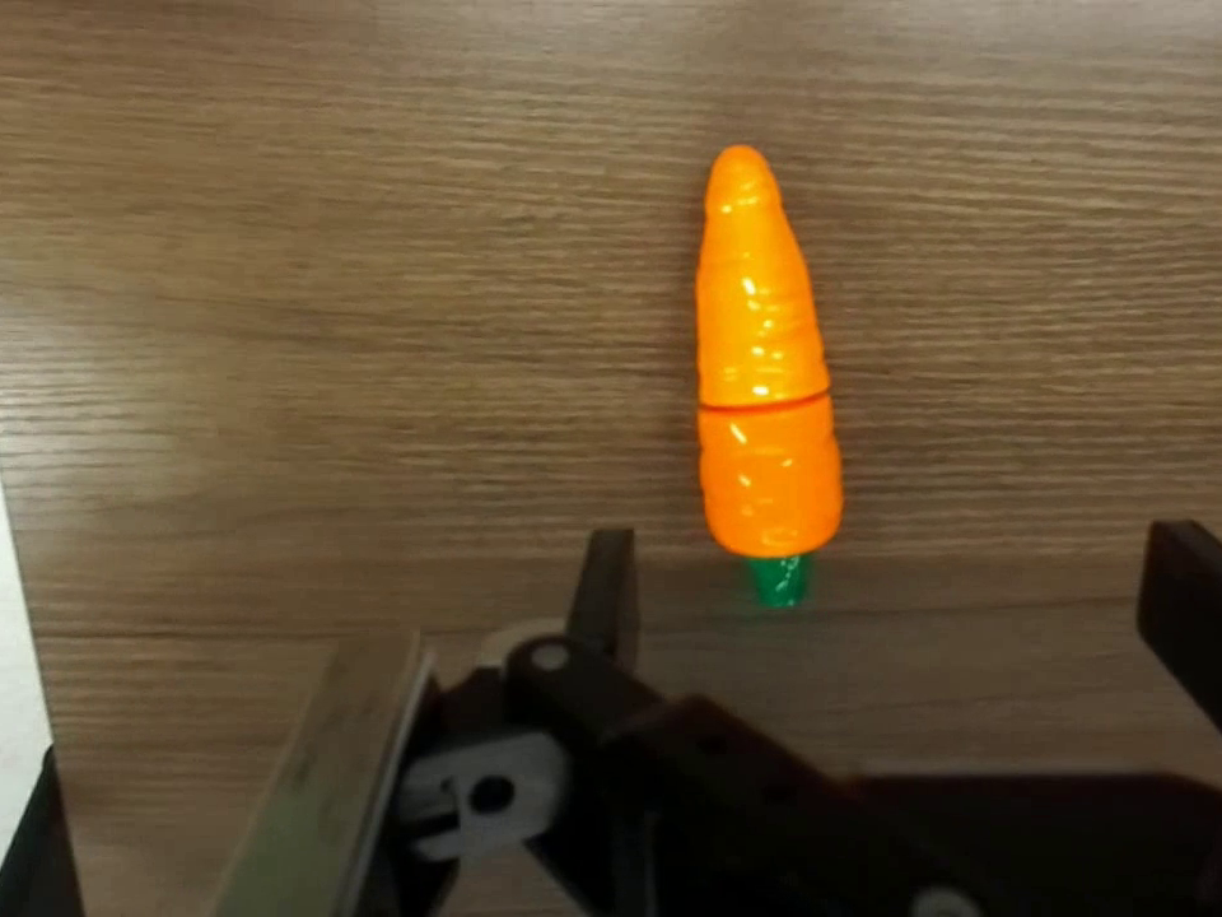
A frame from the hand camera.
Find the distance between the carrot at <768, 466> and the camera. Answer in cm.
about 22cm
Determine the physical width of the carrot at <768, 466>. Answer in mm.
about 30mm
